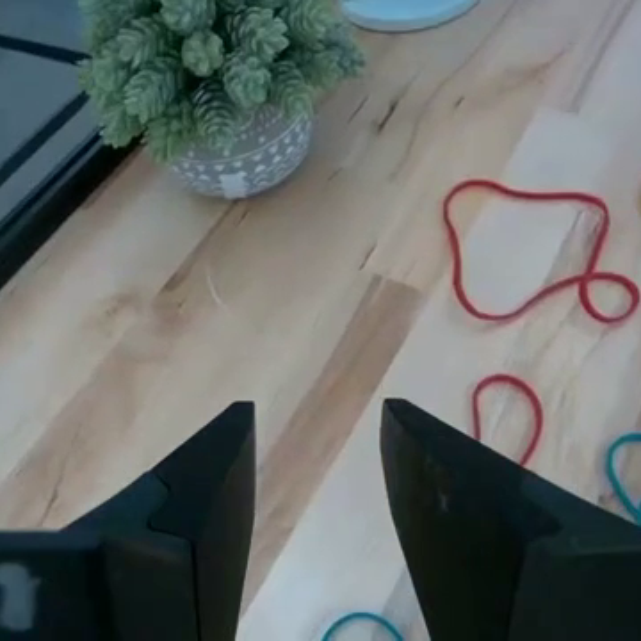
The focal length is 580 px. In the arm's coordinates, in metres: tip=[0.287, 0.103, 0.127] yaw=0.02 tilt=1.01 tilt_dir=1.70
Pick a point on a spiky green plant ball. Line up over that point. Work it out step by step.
Spiky green plant ball: at (198, 61)
Where the gripper would land: (360, 592)
Error right in the image ≈ -0.045 m
Error up in the image ≈ 0.188 m
Image right, in the arm's axes = (cos(yaw), sin(yaw)) = (cos(0.02), sin(0.02)) = (1.000, 0.020)
Image up, in the arm's axes = (-sin(yaw), cos(yaw)) = (-0.020, 1.000)
Move = error right × image right + error up × image up = -0.045 × (1.000, 0.020) + 0.188 × (-0.020, 1.000) = (-0.049, 0.187) m
New position = tip + move = (0.287, 0.103) + (-0.049, 0.187) = (0.238, 0.290) m
Distance to move = √((-0.049)² + 0.187²) = 0.193 m
Lined up already (within 0.02 m)? 0.193 ≥ 0.02, so no
